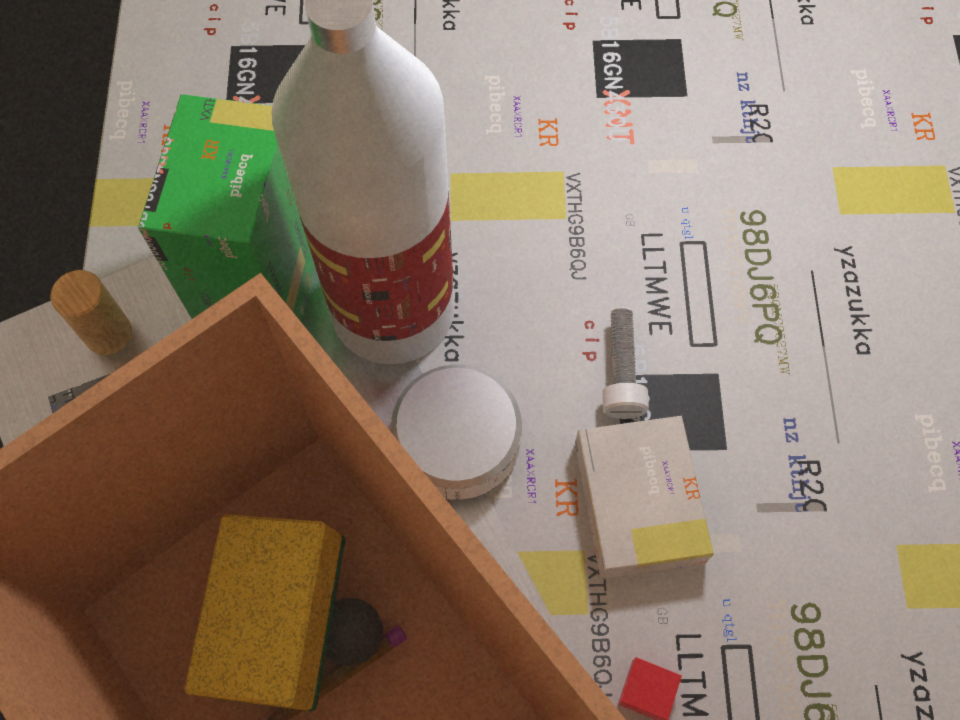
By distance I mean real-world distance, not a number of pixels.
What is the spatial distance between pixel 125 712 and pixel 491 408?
0.920ft

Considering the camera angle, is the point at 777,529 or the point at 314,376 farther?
the point at 777,529

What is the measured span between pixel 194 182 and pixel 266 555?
219 mm

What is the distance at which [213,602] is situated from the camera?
613 mm

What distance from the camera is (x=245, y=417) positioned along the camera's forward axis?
0.618 metres

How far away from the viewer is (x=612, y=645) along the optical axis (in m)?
0.671

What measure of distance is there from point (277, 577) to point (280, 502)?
0.099 meters

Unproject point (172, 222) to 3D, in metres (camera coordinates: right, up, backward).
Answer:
(-0.175, 0.078, -0.609)

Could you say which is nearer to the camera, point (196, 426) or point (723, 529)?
point (196, 426)

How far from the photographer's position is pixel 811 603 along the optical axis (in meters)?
0.681

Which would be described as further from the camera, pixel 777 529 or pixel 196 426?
pixel 777 529

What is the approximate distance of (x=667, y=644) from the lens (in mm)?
672

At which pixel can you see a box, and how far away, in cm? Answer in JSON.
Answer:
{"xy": [225, 207], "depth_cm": 61.3}

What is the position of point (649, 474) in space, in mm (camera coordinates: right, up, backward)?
(108, -73, -685)

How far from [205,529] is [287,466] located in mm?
66

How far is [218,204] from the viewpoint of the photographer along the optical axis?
24.15 inches

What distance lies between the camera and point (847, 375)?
2.434ft

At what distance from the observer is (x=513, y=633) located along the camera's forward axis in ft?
1.643

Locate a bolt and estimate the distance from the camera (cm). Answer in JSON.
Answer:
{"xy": [624, 385], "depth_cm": 70.7}
